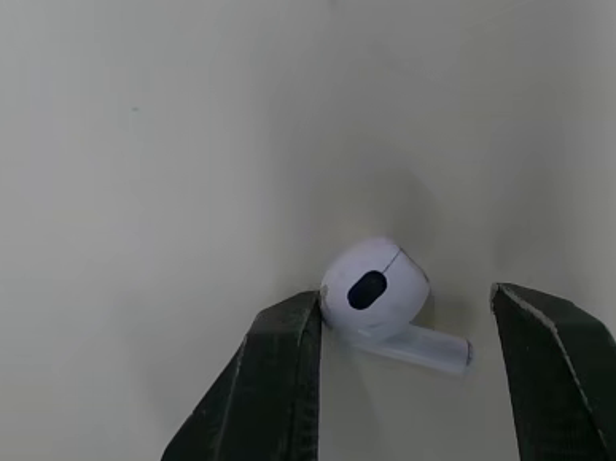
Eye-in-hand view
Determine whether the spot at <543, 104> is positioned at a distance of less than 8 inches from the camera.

Yes.

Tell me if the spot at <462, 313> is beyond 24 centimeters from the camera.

No.

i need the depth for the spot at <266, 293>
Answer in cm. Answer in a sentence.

The estimated depth of the spot at <266, 293> from the camera is 10.1 centimeters.

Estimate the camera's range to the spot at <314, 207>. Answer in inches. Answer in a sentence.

In camera coordinates, the spot at <314, 207> has a depth of 3.8 inches.

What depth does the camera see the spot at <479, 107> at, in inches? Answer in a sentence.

The spot at <479, 107> lies at roughly 3.6 inches from the camera.

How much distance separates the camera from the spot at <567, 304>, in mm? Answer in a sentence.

The z-distance from the camera to the spot at <567, 304> is 79 millimeters.

